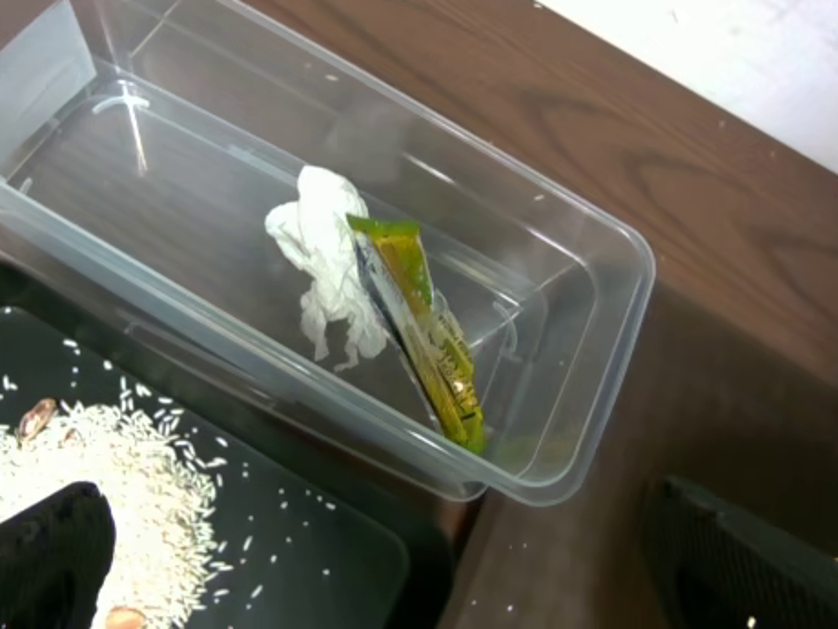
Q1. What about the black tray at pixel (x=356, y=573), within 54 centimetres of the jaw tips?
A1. Yep.

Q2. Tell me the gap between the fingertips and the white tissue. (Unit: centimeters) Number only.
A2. 23.1

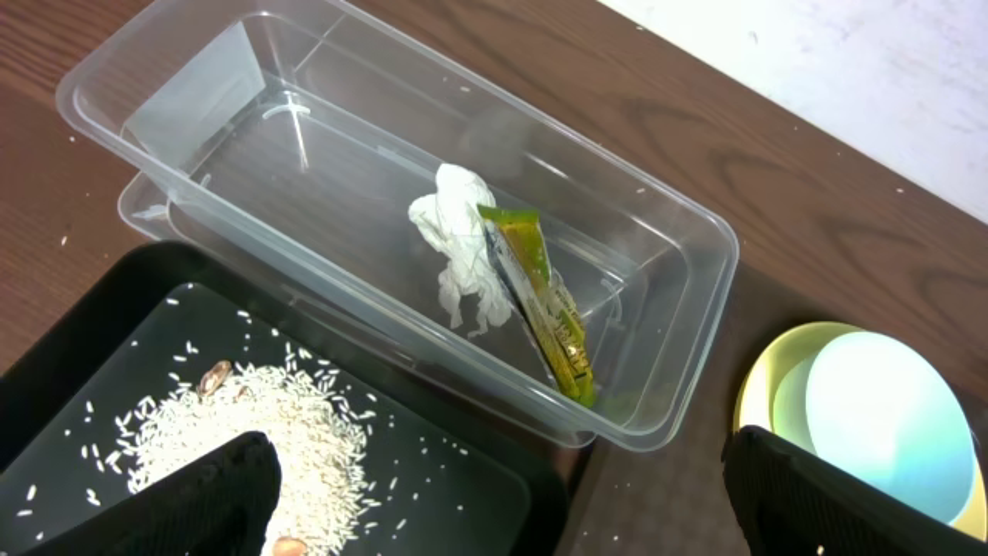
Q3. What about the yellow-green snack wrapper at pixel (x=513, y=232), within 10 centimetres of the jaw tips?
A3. Nope.

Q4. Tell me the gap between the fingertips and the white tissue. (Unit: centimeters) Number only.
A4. 23.1

